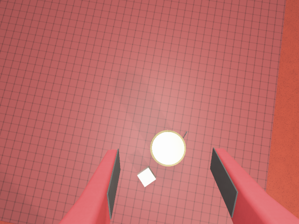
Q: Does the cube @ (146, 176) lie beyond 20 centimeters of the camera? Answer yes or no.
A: Yes.
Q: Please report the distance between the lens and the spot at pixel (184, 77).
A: 53.8 centimeters.
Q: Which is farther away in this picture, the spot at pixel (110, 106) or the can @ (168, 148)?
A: The spot at pixel (110, 106).
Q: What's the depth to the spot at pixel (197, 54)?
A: 54.6 centimeters.
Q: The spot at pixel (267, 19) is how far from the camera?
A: 55.7 centimeters.
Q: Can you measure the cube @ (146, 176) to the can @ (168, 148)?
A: 11.4 centimeters.
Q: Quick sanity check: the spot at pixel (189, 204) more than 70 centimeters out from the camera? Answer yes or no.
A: No.
